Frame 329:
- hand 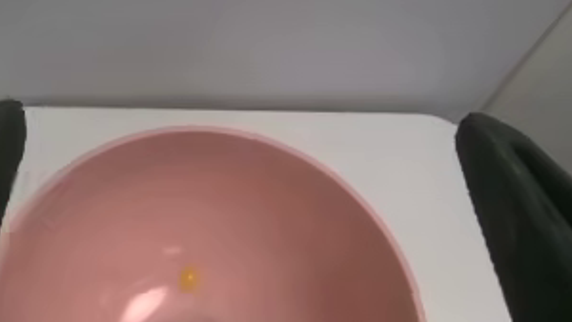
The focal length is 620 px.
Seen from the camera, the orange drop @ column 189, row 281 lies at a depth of 27.1 centimeters.
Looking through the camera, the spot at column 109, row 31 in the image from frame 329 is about 28.2 centimeters away.
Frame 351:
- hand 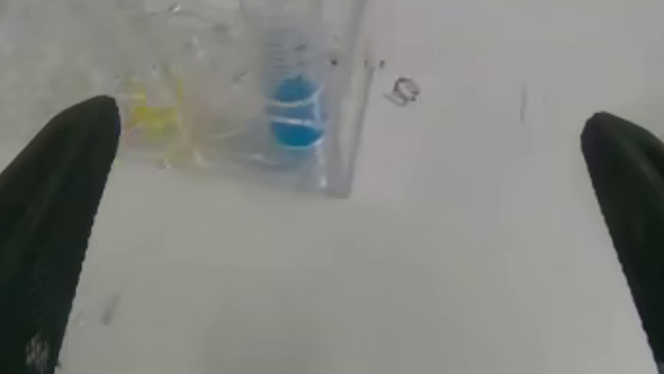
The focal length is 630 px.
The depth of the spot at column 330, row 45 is 35.9 centimeters.
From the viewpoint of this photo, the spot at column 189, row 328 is 29.4 centimeters away.
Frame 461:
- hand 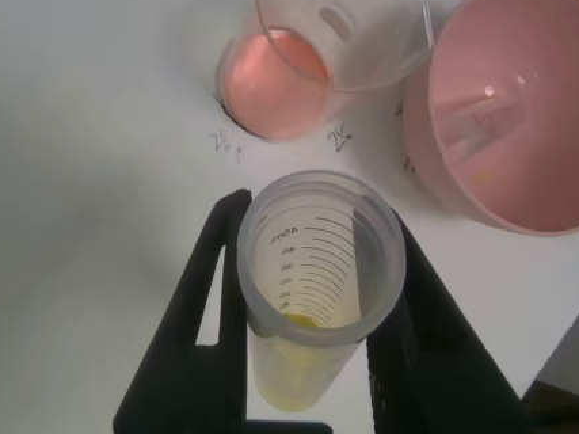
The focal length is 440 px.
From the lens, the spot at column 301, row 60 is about 29.5 centimeters away.
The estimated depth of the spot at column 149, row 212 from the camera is 26.0 centimeters.
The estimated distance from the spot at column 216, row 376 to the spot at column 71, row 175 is 21.8 centimeters.
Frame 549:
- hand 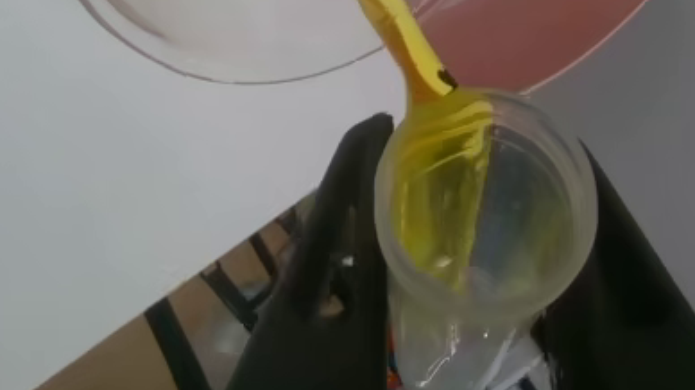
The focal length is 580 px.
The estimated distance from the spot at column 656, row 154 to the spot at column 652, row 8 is 11.1 centimeters.
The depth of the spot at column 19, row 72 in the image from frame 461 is 24.4 centimeters.
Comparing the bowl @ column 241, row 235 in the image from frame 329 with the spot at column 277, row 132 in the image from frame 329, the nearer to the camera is the bowl @ column 241, row 235 in the image from frame 329.
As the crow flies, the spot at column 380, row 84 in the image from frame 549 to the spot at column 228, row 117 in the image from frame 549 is 9.2 centimeters.
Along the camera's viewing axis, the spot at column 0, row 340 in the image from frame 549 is 32.8 centimeters out.
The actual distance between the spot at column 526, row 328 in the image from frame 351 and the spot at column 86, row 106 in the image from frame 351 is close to 24.0 centimeters.
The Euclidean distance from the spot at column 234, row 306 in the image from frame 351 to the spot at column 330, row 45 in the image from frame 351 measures 15.6 centimeters.
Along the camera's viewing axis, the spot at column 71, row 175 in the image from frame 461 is 24.8 centimeters out.
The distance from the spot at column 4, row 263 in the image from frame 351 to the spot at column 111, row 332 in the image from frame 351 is 23.5 centimeters.
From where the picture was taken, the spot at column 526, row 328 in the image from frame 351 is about 29.1 centimeters away.
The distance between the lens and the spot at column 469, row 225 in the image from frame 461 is 32.8 centimeters.
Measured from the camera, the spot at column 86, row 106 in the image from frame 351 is 10.4 centimeters away.
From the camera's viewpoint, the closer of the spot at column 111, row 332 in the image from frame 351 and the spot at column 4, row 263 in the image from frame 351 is the spot at column 4, row 263 in the image from frame 351.
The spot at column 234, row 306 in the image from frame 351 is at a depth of 29.8 centimeters.
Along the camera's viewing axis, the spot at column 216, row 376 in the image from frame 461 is 6.9 centimeters out.
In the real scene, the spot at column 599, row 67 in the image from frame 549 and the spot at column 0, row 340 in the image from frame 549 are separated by 43.3 centimeters, point to point.
